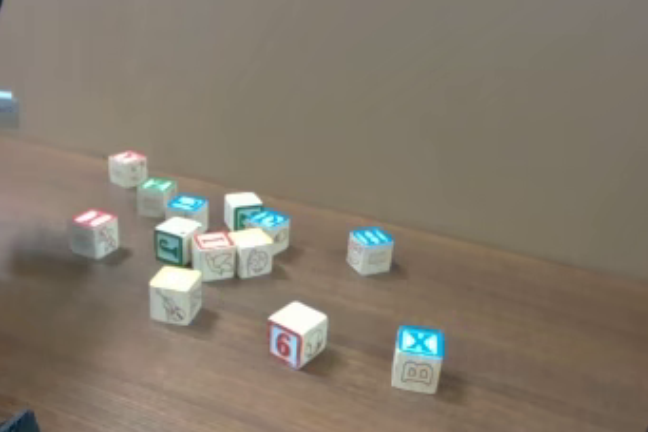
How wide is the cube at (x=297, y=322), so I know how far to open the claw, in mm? 41
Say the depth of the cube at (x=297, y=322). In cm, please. 41.3
